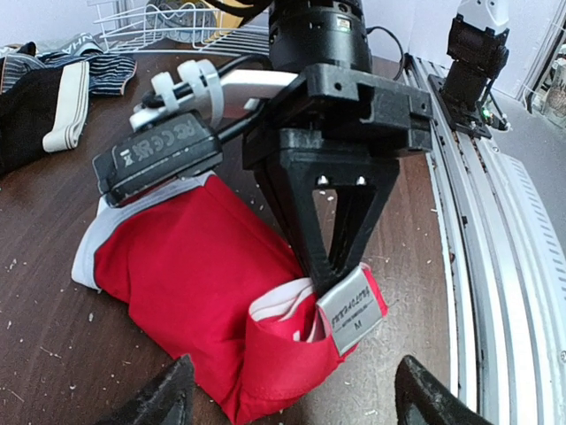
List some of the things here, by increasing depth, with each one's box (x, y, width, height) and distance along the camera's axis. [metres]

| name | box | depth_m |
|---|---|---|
| striped blue cloth | [0, 52, 136, 45] | 0.325 |
| white wire basket | [88, 0, 181, 56] | 0.335 |

